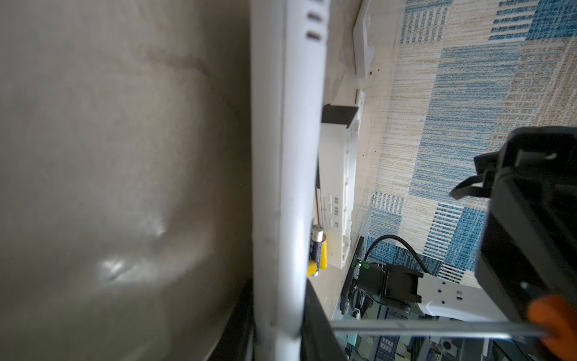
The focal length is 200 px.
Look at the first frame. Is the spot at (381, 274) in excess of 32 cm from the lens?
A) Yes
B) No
A
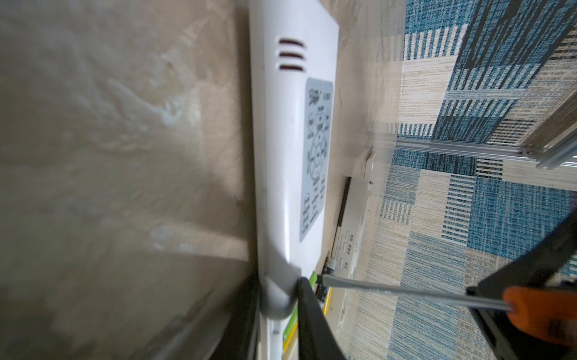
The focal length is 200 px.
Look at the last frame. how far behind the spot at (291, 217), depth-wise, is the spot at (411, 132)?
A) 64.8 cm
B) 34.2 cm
A
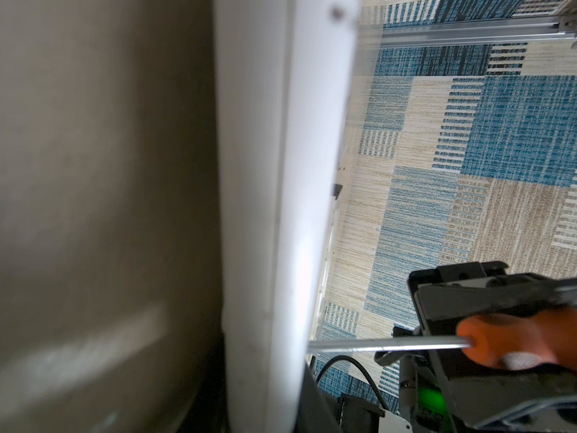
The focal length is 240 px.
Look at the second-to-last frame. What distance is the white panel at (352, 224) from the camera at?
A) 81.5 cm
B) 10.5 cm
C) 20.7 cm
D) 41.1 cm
C
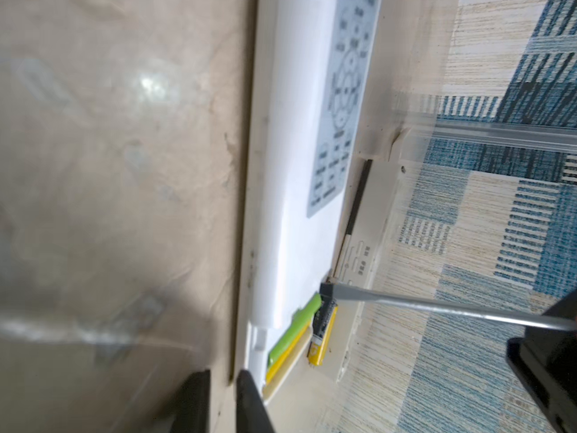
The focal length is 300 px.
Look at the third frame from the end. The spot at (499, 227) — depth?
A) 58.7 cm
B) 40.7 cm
A
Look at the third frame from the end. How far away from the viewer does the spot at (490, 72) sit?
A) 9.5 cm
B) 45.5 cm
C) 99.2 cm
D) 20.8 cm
B
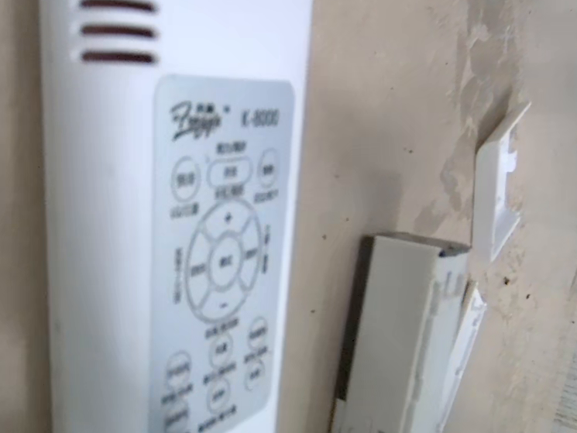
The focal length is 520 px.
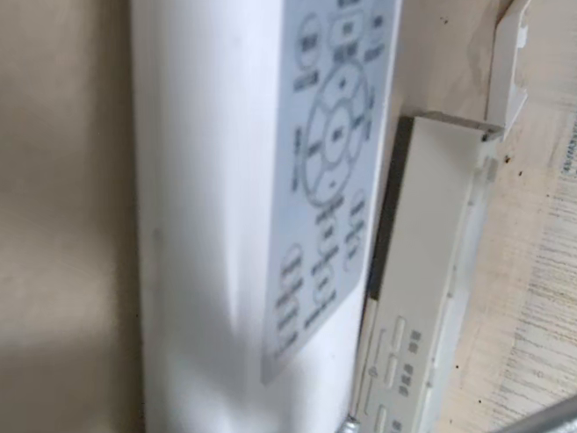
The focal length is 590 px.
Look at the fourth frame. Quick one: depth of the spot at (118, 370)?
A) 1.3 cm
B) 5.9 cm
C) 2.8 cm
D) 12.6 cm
B
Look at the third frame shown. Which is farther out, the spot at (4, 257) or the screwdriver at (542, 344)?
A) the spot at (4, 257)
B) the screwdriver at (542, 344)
B
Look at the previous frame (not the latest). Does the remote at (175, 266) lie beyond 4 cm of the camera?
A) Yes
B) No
A
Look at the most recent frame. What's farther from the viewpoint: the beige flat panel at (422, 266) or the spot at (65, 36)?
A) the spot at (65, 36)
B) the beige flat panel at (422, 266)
B
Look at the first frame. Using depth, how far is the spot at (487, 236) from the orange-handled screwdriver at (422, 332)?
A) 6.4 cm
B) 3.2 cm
A
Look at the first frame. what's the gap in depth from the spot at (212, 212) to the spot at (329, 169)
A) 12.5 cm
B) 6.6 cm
B
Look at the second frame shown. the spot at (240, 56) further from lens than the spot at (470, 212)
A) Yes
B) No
B
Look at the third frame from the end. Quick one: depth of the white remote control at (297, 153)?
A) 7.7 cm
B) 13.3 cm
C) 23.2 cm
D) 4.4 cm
A
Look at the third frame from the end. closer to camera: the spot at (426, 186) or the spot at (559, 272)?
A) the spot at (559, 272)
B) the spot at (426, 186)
A
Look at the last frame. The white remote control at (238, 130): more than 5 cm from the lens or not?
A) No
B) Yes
B
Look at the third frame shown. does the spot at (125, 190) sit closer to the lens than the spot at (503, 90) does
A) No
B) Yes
B
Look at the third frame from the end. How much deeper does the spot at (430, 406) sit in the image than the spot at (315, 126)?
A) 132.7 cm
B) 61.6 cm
B
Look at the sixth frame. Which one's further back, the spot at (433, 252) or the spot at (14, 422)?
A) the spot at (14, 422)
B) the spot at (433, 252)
B
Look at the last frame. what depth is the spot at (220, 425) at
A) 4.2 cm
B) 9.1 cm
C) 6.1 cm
B
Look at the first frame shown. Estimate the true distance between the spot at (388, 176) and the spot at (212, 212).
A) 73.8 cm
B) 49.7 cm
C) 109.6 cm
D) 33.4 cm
A
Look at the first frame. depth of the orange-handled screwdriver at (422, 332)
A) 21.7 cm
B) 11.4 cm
B
